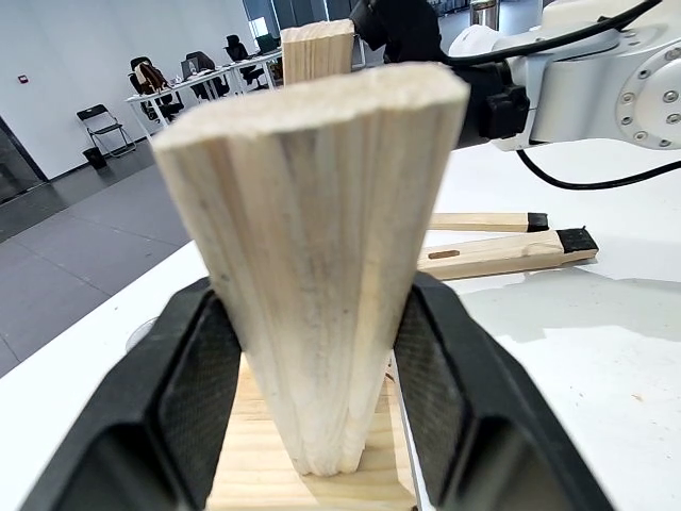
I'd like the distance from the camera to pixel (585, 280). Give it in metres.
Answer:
Estimated at 0.293 metres.
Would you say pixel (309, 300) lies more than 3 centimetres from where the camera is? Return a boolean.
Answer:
true
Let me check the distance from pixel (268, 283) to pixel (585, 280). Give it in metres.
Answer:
Close to 0.329 metres.
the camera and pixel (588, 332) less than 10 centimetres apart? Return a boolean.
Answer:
false
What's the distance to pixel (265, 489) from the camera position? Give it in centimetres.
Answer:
It's roughly 18.1 centimetres from the lens.
